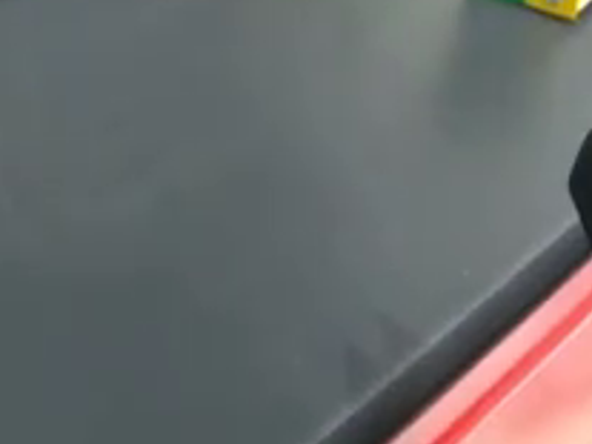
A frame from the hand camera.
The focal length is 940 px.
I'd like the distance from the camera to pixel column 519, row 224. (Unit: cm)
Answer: 23.5 centimetres.
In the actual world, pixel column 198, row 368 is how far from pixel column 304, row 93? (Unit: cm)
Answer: 9.4 centimetres.
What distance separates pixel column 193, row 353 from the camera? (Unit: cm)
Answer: 19.6 centimetres.
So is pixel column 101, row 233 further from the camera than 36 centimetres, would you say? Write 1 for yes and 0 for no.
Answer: 0
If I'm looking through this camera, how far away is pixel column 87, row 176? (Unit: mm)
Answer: 225 millimetres.
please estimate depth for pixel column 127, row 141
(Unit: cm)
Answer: 23.6 centimetres.
